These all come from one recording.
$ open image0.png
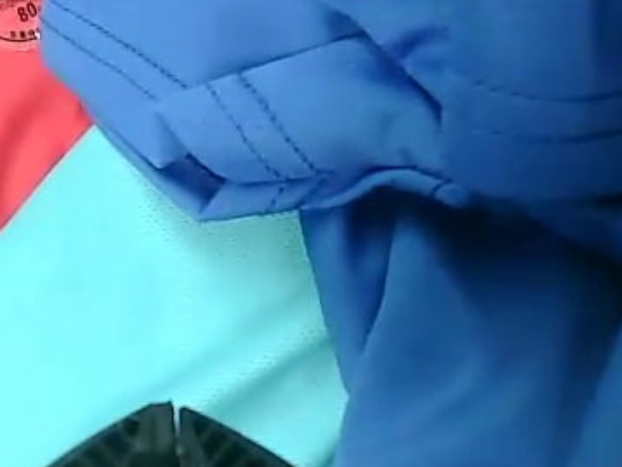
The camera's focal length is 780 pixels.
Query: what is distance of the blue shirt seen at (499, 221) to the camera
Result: 16 cm
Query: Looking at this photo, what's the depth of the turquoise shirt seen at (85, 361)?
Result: 19 cm
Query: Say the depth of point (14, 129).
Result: 22 cm
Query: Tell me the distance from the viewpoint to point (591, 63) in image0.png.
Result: 12 cm
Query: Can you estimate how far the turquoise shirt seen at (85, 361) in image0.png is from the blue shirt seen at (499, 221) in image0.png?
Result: 10 cm
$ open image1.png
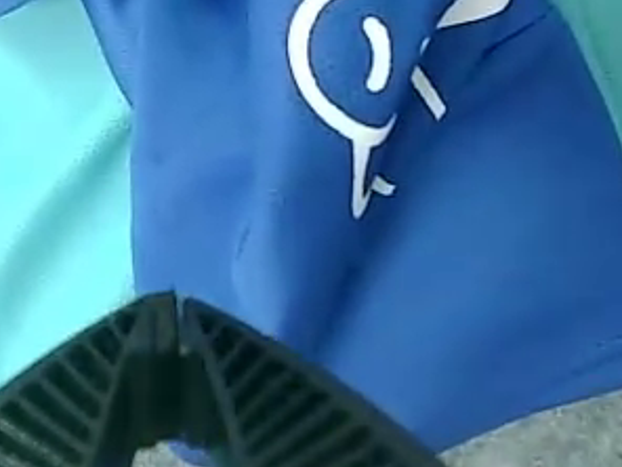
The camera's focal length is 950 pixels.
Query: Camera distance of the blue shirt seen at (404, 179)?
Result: 20 cm
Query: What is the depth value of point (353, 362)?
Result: 20 cm
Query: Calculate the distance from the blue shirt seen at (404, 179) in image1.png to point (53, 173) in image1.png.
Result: 8 cm
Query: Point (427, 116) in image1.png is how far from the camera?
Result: 20 cm
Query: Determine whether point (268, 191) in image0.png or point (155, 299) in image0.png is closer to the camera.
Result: Point (268, 191) in image0.png
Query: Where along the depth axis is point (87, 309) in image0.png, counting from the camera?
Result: 19 cm
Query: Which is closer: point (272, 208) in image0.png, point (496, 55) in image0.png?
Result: Point (496, 55) in image0.png
